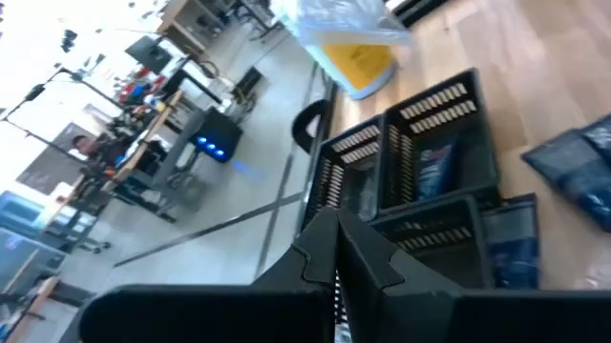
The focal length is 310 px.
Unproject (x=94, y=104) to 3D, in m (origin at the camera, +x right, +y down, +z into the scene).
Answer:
(-2.831, -0.932, 4.057)

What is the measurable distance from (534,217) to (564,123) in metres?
0.10

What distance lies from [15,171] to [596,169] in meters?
5.15

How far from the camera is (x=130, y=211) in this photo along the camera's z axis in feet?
17.04

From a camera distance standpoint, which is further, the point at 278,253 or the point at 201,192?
the point at 201,192

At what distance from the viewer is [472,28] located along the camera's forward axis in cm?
45.4

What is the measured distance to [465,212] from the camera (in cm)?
26.3

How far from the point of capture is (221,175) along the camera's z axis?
11.994 ft

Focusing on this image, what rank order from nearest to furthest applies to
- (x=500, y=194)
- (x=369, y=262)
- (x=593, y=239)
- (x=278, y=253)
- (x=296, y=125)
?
(x=369, y=262) → (x=593, y=239) → (x=500, y=194) → (x=296, y=125) → (x=278, y=253)

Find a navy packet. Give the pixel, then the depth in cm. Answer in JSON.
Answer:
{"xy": [434, 167], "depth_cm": 33.7}

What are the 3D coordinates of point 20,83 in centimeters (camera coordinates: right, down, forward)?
(-350.8, -111.6, 374.1)

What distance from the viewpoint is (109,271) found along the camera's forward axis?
438.8cm

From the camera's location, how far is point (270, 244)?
214.0 cm

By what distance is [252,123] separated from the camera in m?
3.94

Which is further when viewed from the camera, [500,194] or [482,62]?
[482,62]

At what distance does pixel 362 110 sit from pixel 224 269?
2150 mm

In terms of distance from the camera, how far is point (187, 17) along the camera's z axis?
4.92 metres

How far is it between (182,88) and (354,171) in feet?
13.36
